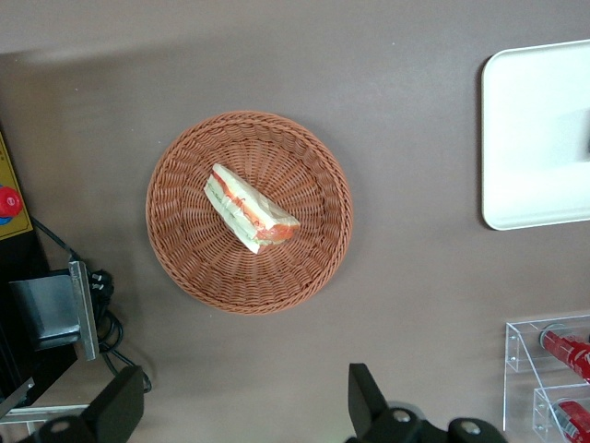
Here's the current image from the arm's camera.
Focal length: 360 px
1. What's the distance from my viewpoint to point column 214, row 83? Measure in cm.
51.8 cm
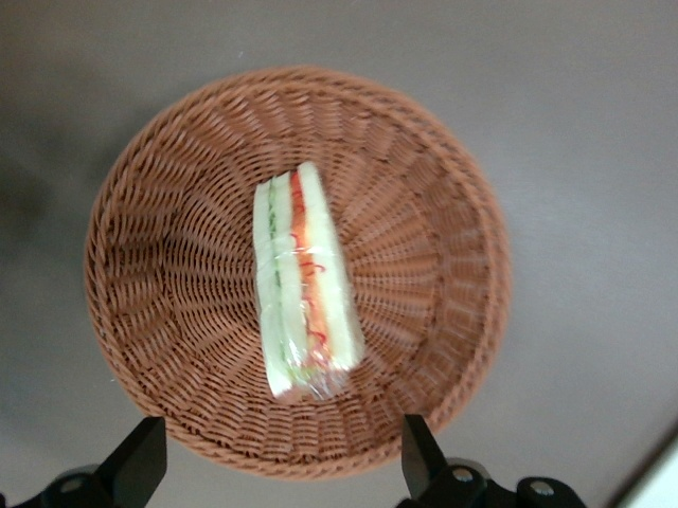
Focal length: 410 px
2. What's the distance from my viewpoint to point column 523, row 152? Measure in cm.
31.8 cm
